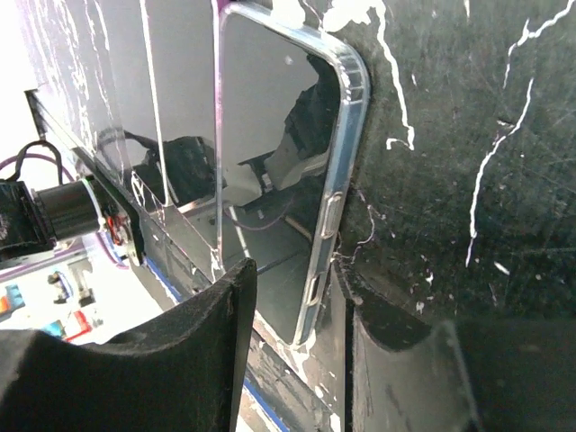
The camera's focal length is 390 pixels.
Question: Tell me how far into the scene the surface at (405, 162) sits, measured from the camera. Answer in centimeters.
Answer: approximately 12.1 centimeters

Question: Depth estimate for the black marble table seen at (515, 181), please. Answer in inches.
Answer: approximately 3.8 inches

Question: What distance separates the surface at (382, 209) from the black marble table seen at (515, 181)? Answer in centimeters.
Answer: approximately 4.7 centimeters

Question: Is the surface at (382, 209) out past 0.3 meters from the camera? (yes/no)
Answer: no

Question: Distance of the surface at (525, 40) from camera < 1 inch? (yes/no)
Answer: no

